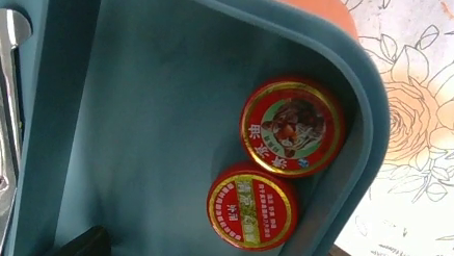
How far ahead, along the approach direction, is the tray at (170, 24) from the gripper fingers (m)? 0.029 m
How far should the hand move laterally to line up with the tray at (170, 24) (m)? 0.008 m left
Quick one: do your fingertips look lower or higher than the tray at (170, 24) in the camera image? lower
